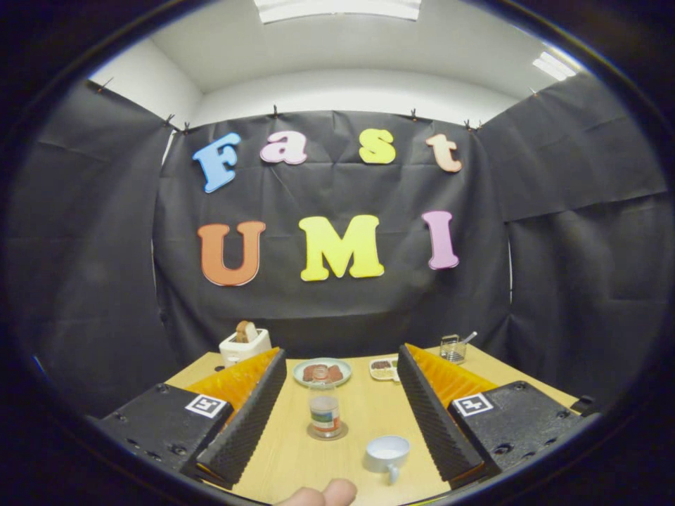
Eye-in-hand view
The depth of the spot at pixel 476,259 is 0.94 metres.
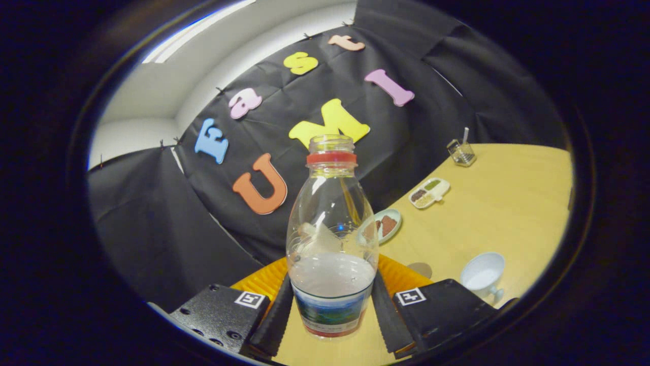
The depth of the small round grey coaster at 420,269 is 0.30 metres.
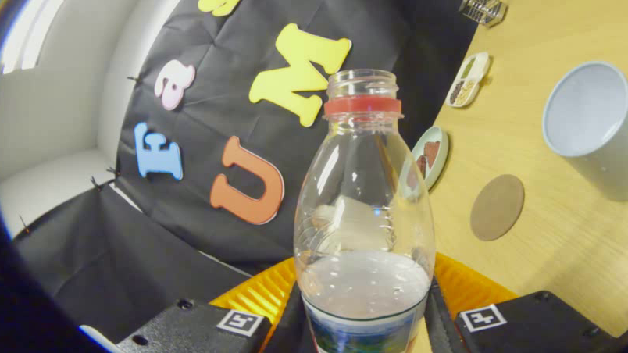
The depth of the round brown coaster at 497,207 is 0.25 metres.
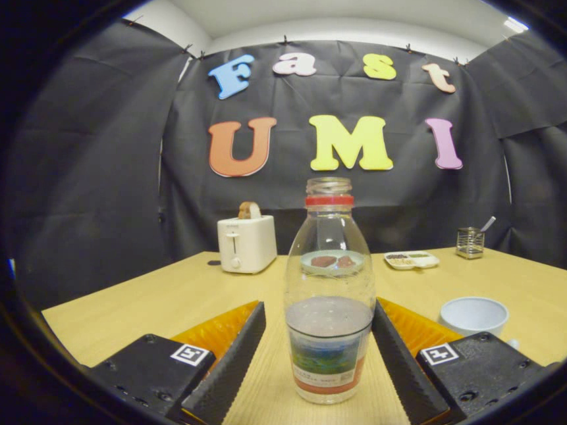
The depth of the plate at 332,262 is 0.11 metres.
